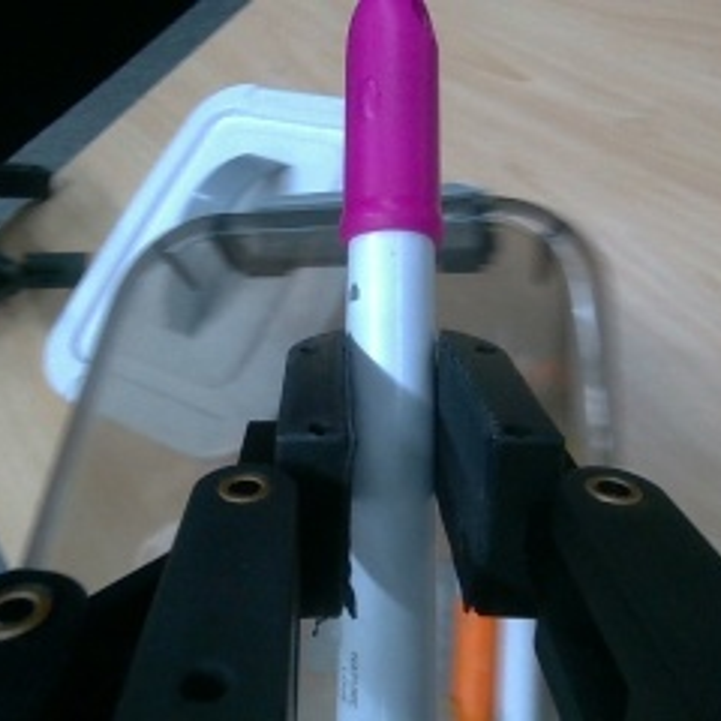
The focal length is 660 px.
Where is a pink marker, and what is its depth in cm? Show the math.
Position in the image: (389, 226)
Opposite edges: (353, 360), (432, 360)
Size in pixels = 432 - 353 = 79 px
Physical size ~ 1.2 cm
Depth = focal length * physical size / size in pixels = 660 * 1.2 / 79 = 10.0 cm
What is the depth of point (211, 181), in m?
0.365
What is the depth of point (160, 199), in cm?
42.7
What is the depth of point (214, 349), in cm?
36.2
